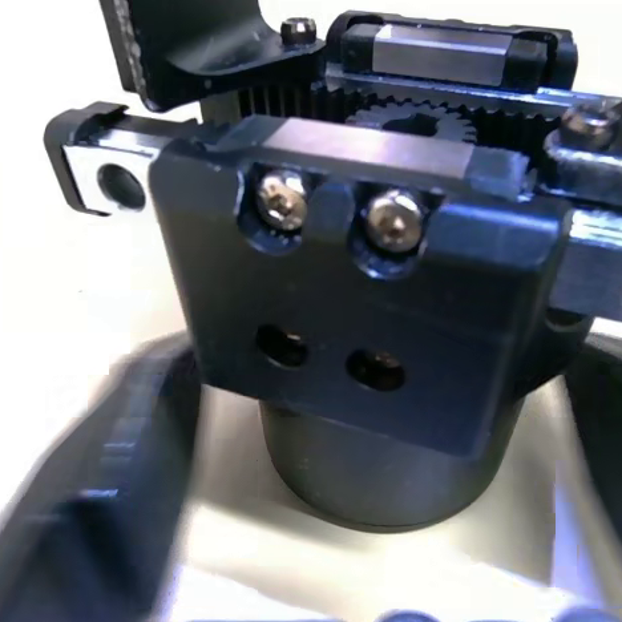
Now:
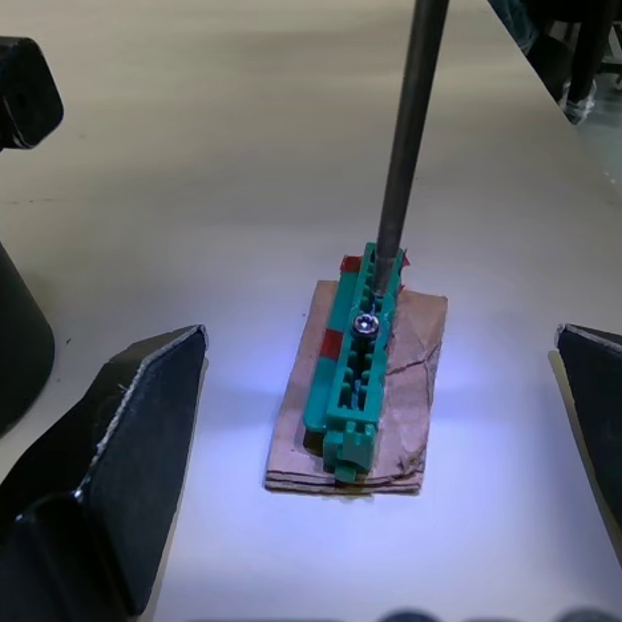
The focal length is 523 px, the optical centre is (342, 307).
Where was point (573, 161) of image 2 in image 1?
out of view
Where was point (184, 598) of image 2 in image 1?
out of view
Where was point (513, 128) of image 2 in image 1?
out of view
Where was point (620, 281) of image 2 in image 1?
out of view
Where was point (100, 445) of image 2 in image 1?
on the gripper
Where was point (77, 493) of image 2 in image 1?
on the gripper
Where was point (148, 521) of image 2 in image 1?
on the gripper
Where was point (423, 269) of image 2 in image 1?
out of view
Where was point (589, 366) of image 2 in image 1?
on the gripper
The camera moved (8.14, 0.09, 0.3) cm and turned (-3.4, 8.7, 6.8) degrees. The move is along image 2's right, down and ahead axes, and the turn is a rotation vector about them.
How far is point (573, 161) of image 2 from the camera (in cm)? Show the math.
In image 1: out of view, so can't triangulate
Depth ≈ 15.9 cm
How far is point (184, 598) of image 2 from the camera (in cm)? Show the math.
In image 1: out of view, so can't triangulate
Depth ≈ 7.5 cm
